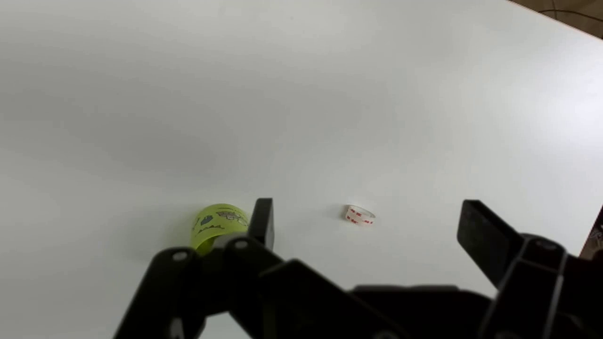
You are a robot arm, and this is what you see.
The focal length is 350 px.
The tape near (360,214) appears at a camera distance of 0.54 m.
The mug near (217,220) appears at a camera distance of 0.45 m.
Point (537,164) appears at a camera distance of 0.63 m.
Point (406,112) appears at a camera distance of 0.53 m.
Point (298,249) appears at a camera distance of 0.55 m.
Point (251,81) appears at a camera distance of 0.46 m.
